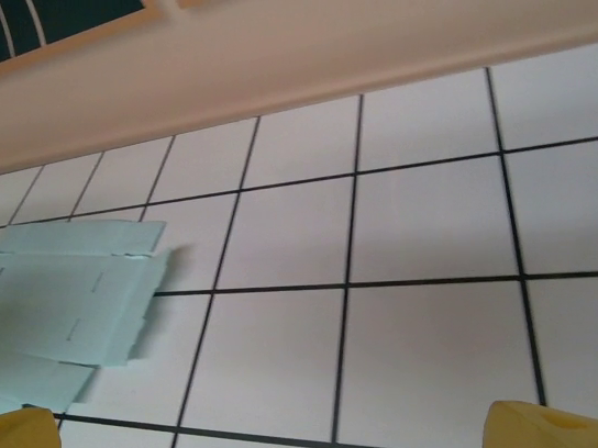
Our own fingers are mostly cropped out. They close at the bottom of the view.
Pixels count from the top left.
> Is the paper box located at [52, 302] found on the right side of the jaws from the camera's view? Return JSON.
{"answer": false}
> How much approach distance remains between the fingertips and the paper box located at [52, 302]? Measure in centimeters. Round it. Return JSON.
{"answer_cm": 27}
